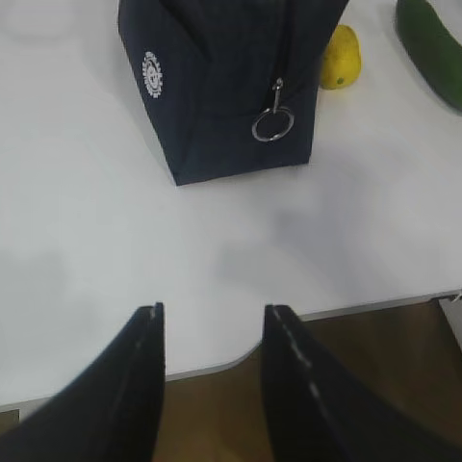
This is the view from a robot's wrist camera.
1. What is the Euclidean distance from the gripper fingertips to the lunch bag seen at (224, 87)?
I estimate 21.2 centimeters.
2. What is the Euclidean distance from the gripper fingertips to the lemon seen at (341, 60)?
I estimate 37.7 centimeters.
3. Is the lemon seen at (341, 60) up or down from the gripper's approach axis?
It's up in the gripper's frame.
